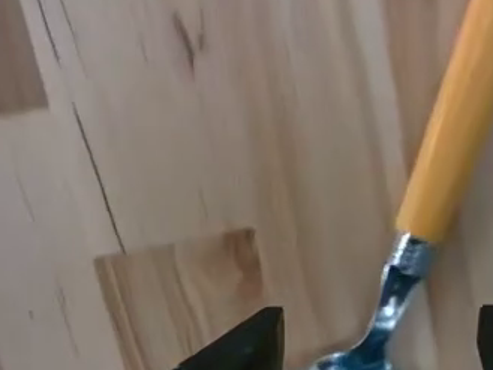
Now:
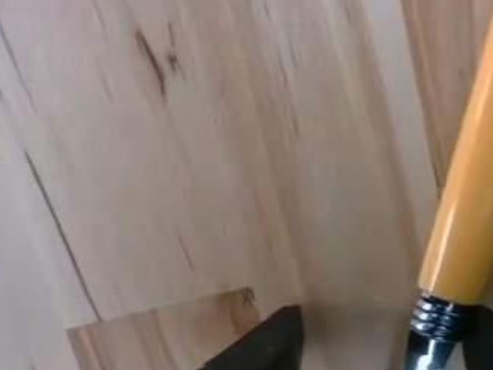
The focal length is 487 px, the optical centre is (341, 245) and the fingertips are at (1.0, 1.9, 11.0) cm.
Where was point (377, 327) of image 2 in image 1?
[356, 262]
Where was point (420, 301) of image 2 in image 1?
[395, 241]
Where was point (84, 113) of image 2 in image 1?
[125, 77]
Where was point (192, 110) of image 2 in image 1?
[214, 79]
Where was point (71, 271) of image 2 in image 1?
[102, 206]
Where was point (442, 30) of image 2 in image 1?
[412, 35]
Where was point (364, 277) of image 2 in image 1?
[346, 220]
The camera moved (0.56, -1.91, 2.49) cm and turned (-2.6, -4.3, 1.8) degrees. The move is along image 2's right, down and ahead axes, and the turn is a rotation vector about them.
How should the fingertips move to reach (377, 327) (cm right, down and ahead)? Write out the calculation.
In image 1: (356, 262)
Lens distortion: small
Without the rotation = (356, 262) rotated by (2.6, 4.3, -1.8) degrees = (393, 239)
Disparity in y = 239 - 327 = -88 px
Pixels from centre = 239 - 245 = -6 px
Depth = (focal length · move down - pixels from centre · move ahead) / disparity = (487 · (-1.91) - (-6) · 2.49) / (-88) = (-930.17 - (-14.94)) / (-88) = -915.23 / (-88) = 10.4 cm
Right of the camera = (x - centre x) · depth / focal length = (377 - 341) · 10.4 / 487 = 0.8 cm
Down from the camera = (y - centre y) · depth / focal length = (327 - 245) · 10.4 / 487 = 1.8 cm
From the fingertips = (right, down, depth) - fingertips = (0.8, 1.8, 10.4) - (1.0, 1.9, 11.0) = (-0.2, -0.1, -0.6) cm
Between the fingers? yes
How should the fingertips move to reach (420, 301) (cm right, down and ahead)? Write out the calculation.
In image 1: (395, 241)
Lens distortion: small
Without the rotation = (395, 241) rotated by (2.6, 4.3, -1.8) degrees = (432, 216)
Disparity in y = 216 - 301 = -85 px
Pixels from centre = 216 - 245 = -29 px
Depth = (focal length · move down - pixels from centre · move ahead) / disparity = (487 · (-1.91) - (-29) · 2.49) / (-85) = (-930.17 - (-72.21)) / (-85) = -857.96 / (-85) = 10.1 cm
Right of the camera = (x - centre x) · depth / focal length = (420 - 341) · 10.1 / 487 = 1.6 cm
Down from the camera = (y - centre y) · depth / focal length = (301 - 245) · 10.1 / 487 = 1.2 cm
From the fingertips = (right, down, depth) - fingertips = (1.6, 1.2, 10.1) - (1.0, 1.9, 11.0) = (0.6, -0.7, -0.9) cm
Between the fingers? yes
